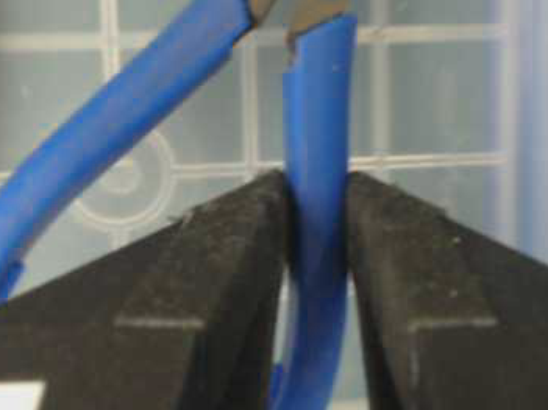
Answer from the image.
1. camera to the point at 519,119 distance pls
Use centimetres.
20.4 cm.
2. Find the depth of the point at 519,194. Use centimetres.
Approximately 20.6 cm.
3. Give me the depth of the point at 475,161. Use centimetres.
Somewhere near 20.6 cm.
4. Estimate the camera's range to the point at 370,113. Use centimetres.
The point at 370,113 sits about 20.3 cm away.
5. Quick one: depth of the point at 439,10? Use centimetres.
Close to 20.1 cm.
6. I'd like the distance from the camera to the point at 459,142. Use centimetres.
Depth: 20.5 cm.
